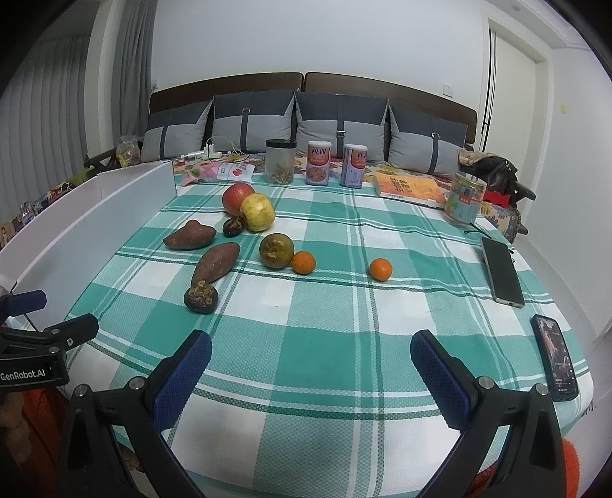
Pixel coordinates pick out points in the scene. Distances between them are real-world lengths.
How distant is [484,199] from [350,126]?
2.909ft

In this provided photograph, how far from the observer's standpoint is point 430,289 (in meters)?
0.31

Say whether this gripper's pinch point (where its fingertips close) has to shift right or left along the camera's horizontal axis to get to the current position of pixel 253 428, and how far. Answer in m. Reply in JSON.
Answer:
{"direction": "left", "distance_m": 0.047}

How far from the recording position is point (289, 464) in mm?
134

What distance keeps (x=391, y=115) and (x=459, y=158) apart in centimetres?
52.0

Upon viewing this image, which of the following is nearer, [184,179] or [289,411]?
[289,411]

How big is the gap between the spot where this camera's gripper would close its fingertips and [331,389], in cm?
10.1

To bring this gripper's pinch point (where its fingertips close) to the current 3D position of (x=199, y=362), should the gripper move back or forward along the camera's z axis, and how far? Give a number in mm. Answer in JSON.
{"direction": "back", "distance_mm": 37}

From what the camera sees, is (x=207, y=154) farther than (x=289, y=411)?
Yes

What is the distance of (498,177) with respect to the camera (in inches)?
37.86

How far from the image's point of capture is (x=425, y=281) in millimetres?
321

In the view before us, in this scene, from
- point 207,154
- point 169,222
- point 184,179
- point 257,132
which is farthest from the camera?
point 257,132

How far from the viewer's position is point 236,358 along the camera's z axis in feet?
0.69

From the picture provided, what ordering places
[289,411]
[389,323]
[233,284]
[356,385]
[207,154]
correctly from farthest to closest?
[207,154]
[233,284]
[389,323]
[356,385]
[289,411]

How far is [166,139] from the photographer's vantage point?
124.6 cm

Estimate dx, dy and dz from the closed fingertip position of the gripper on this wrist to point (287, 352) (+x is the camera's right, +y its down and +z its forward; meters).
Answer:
(-0.023, 0.052, 0.093)

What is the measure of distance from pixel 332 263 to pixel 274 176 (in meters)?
0.38

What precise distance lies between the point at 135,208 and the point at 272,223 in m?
0.29

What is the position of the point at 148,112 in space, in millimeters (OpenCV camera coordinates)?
(-1334, -1253, 1303)

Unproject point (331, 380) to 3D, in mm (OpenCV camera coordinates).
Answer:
(20, 109, 200)

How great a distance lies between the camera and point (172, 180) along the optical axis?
502 mm

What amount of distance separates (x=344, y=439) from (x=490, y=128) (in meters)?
2.32

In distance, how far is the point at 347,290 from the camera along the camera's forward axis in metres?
0.30

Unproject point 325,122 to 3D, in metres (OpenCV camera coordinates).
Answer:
(0.097, -0.839, 1.218)

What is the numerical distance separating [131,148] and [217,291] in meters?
1.70

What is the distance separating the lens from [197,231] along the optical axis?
0.34m

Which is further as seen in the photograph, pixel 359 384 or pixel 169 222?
pixel 169 222
